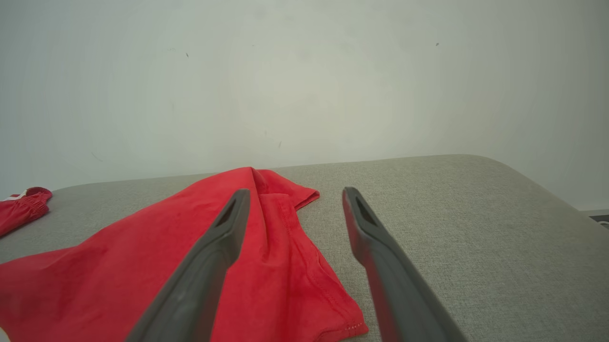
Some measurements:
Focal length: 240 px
If you measured from the camera, would the garment located at [166, 256] or the spot at [221, 200] be closer?
(A) the spot at [221, 200]
(B) the garment located at [166, 256]
(B) the garment located at [166, 256]
Now find how far the spot at [143, 267] is from the garment located at [166, 256].
(A) 0.9 inches
(B) 1.8 inches
(A) 0.9 inches
For this image, determine the depth of the spot at [132, 320].
(A) 16.4 inches
(B) 7.6 inches
(C) 35.5 inches
(D) 76.9 inches
(B) 7.6 inches
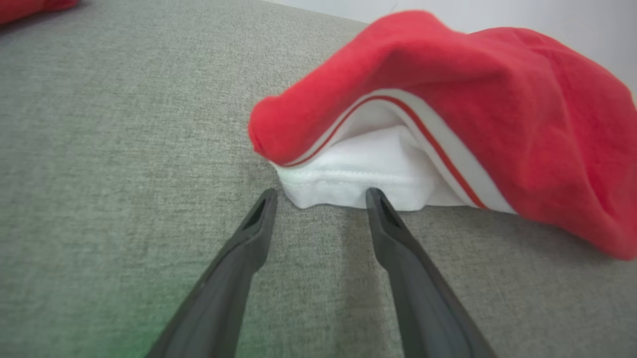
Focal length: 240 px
If you measured from the camera, would the white hem located at [348, 187] or the spot at [269, 19] be closer?
(A) the white hem located at [348, 187]
(B) the spot at [269, 19]
(A) the white hem located at [348, 187]
Now find how far the spot at [358, 200] is from the spot at [122, 29].
(A) 4.9 inches
(B) 7.2 inches
(B) 7.2 inches
For this image, determine the depth of the spot at [358, 200].
(A) 1.1 inches
(B) 4.1 inches
(C) 0.6 inches
(D) 2.1 inches
(B) 4.1 inches
